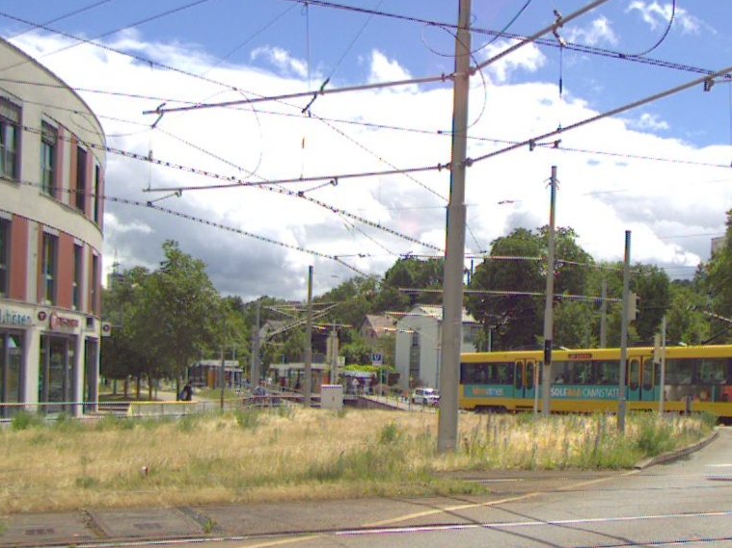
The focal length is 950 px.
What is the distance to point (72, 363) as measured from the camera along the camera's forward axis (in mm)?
40253

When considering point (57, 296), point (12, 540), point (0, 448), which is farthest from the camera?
point (57, 296)

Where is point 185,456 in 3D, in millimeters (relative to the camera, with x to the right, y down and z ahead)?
(-2720, 2659, 14108)

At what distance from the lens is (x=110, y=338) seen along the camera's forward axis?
52.9 metres

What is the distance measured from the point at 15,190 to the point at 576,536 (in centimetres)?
2971

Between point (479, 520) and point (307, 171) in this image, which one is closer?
point (479, 520)

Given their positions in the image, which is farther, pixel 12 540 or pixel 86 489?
pixel 86 489

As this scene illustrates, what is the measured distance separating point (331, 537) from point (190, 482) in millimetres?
4092

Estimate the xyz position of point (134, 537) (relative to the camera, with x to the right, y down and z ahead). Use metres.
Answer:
(-2.07, 2.25, 8.24)

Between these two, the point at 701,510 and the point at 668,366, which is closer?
the point at 701,510

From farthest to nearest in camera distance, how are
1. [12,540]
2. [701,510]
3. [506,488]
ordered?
[506,488] → [701,510] → [12,540]

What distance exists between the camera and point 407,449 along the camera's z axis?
615 inches

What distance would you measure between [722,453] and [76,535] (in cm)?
1354

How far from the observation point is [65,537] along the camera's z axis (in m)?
8.00

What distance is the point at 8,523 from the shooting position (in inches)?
347

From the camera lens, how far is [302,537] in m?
8.29

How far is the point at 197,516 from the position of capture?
31.0 ft

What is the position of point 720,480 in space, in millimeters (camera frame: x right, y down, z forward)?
(5091, 2836, 13451)

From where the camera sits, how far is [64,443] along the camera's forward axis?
16627 mm

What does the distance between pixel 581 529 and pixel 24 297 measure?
29.6 m

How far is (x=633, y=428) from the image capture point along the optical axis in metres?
17.9

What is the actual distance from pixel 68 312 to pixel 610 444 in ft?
91.5

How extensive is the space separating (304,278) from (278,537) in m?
39.7
